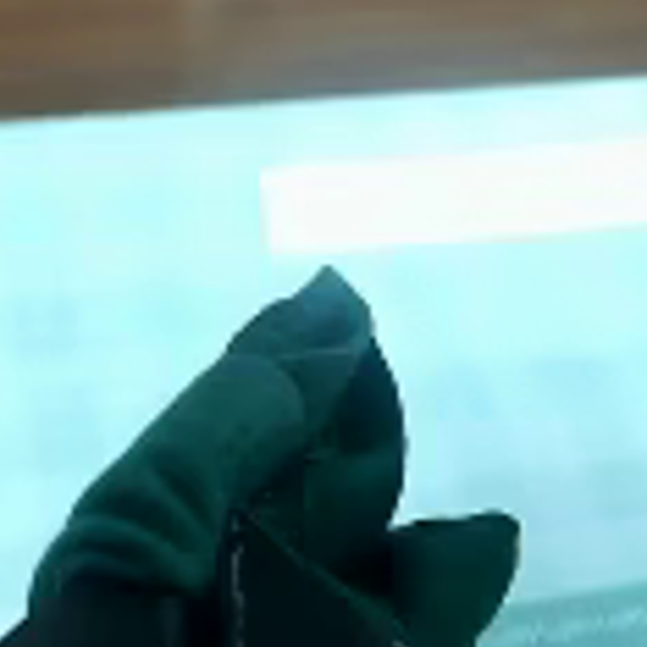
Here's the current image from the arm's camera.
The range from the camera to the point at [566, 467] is 0.776 meters.
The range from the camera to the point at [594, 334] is 0.832 meters.
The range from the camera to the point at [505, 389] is 0.796 meters.
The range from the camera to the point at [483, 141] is 0.898 meters.
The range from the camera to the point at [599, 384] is 0.813 meters.
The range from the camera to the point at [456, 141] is 0.893 meters.
